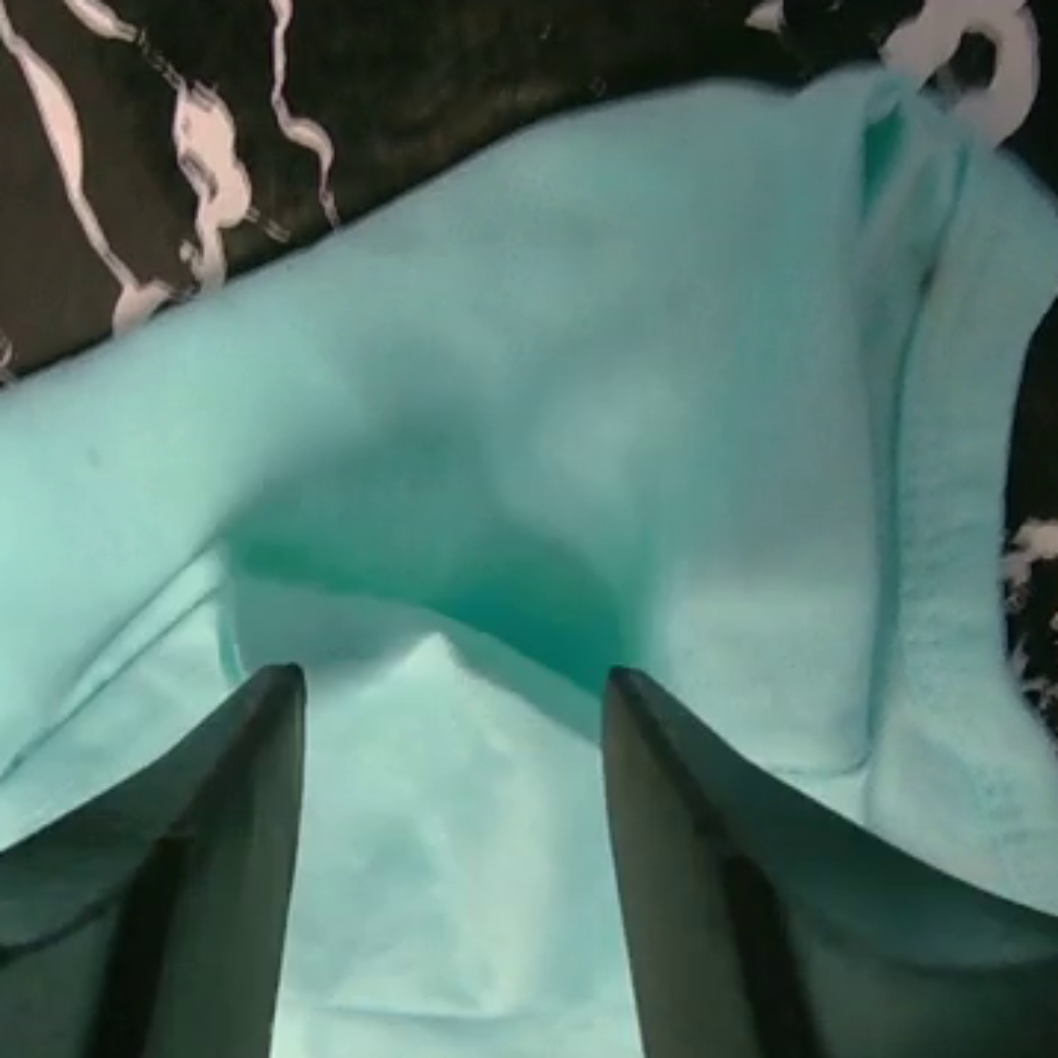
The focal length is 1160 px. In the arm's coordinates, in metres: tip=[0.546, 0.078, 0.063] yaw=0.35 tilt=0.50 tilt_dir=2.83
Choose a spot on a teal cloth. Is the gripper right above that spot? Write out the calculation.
Teal cloth: at (651, 394)
Where the gripper would land: (544, 548)
Offset right in the picture ≈ 0.015 m
Offset up in the picture ≈ 0.029 m
Picture right, in the arm's axes = (cos(yaw), sin(yaw)) = (cos(0.35), sin(0.35)) = (0.939, 0.343)
Picture up, in the arm's axes = (-sin(yaw), cos(yaw)) = (-0.343, 0.939)
Move = offset right × picture right + offset up × picture up = 0.015 × (0.939, 0.343) + 0.029 × (-0.343, 0.939) = (0.004, 0.032) m
Goal = tip + move = (0.546, 0.078) + (0.004, 0.032) = (0.550, 0.110) m
Distance to move = √(0.004² + 0.032²) = 0.032 m
Lined up (within 0.02 m)? 0.032 ≥ 0.02, so no
